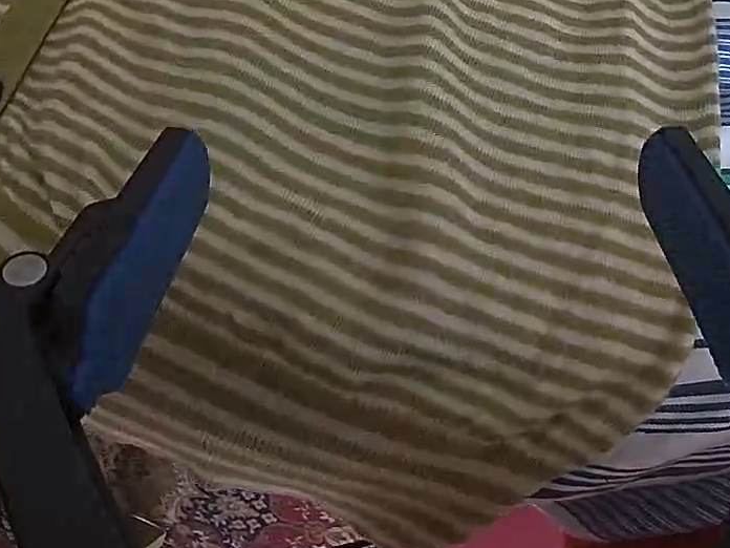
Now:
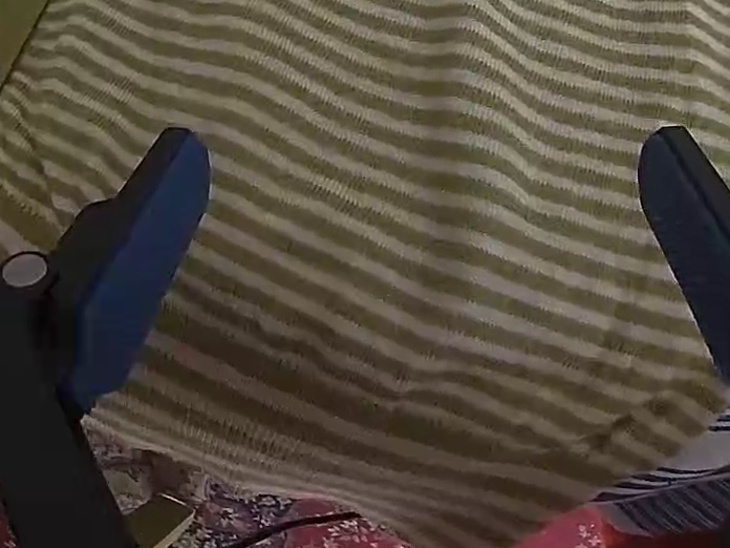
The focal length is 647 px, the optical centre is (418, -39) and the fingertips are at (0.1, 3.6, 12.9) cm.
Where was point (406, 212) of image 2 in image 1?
[363, 224]
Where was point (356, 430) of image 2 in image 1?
[317, 418]
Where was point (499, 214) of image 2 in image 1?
[447, 228]
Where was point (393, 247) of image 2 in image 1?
[351, 253]
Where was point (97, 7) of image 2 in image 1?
[93, 37]
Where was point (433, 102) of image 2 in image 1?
[391, 130]
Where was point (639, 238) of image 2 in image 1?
[571, 253]
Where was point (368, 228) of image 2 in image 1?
[330, 236]
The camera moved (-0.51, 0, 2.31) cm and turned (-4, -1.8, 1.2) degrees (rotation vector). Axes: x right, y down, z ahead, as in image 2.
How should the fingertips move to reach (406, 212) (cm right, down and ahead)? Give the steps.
Match in image 1: (363, 224)
Lens distortion: too large to triangulate
Depth by eye ≈ 14.2 cm
Right of the camera ≈ -0.3 cm
Down from the camera ≈ 5.8 cm
From the fingertips = (right, down, depth) - fingertips = (-0.3, 5.8, 14.2) - (0.1, 3.6, 12.9) = (-0.4, 2.2, 1.3) cm
Between the fingers? no
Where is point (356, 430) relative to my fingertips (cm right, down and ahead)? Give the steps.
Match in image 1: (317, 418)
Lens distortion: large, but it mostly cancels out here
Corrected for the turn = (317, 418) rotated by (4, 1.8, -1.2) degrees = (350, 353)
Shift in y = 353 - 430 = -77 px
Pixels from centre = 353 - (-39) = 392 px
Depth = (focal length * move down - pixels from centre * move ahead) / shift = (647 * 0 - 392 * 2.31) / (-77) = (0 - 905.52) / (-77) = -905.52 / (-77) = 11.8 cm
Right of the camera ≈ -1.4 cm
Down from the camera ≈ 10.6 cm
From the fingertips = (right, down, depth) - fingertips = (-1.4, 10.6, 11.8) - (0.1, 3.6, 12.9) = (-1.5, 7.0, -1.1) cm
Between the fingers? no
